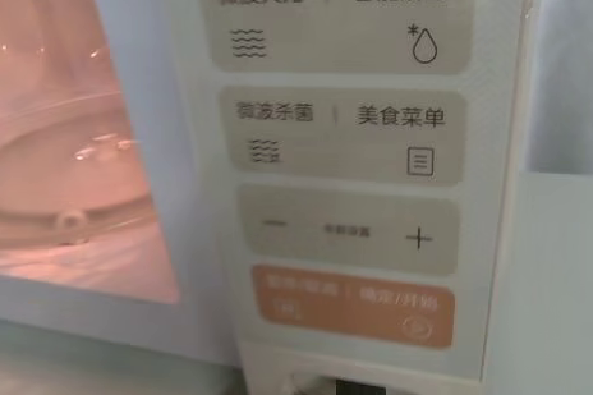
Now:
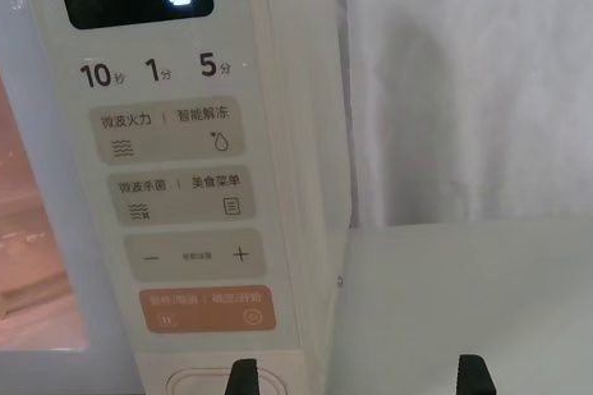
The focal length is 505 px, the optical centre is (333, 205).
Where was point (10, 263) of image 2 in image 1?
[99, 173]
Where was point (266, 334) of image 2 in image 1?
[433, 353]
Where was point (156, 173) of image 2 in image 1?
[300, 91]
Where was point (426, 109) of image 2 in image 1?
out of view
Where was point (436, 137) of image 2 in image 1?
out of view
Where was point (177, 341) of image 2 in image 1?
[298, 337]
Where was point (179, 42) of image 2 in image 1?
out of view
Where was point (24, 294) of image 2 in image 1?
[111, 216]
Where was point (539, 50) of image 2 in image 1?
out of view
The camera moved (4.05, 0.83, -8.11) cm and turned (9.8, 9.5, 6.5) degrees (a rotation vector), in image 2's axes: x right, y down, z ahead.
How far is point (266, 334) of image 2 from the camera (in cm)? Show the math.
Match in image 1: (433, 353)
Lens distortion: small
Without the rotation = (433, 353) rotated by (-9.8, -9.5, -6.5) degrees = (373, 440)
Disparity in x = 373 - 266 = 107 px
Pixels from centre = 373 - 333 = 40 px
Depth = (focal length × move right - pixels from centre × move ahead) / disparity = (505 × 4.05 - 40 × (-8.11)) / 107 = (2045.25 - (-324.4)) / 107 = 2369.65 / 107 = 22.1 cm
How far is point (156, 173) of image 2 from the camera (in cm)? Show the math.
Match in image 1: (300, 91)
Lens distortion: small
Without the rotation = (300, 91) rotated by (-9.8, -9.5, -6.5) degrees = (208, 187)
Disparity in x = 208 - 156 = 52 px
Pixels from centre = 208 - 333 = -125 px
Depth = (focal length × move right - pixels from centre × move ahead) / disparity = (505 × 4.05 - (-125) × (-8.11)) / 52 = (2045.25 - 1013.75) / 52 = 1031.5 / 52 = 19.8 cm
